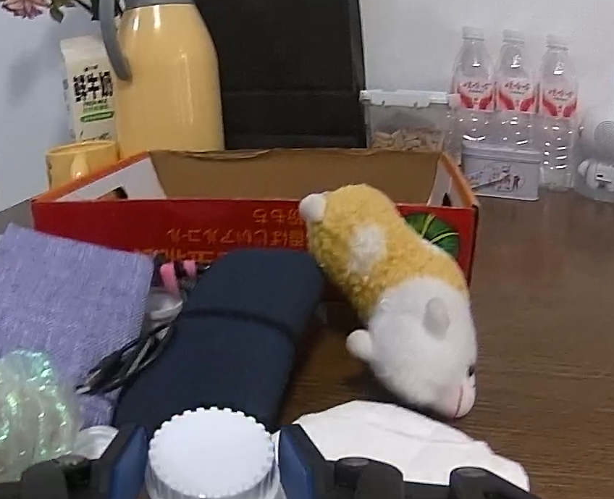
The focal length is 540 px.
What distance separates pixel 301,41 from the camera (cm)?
roughly 69.6 centimetres

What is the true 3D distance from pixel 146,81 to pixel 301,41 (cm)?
roughly 21.8 centimetres

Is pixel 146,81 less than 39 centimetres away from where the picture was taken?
no

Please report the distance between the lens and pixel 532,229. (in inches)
roughly 21.4 inches

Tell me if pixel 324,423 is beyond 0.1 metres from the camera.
yes

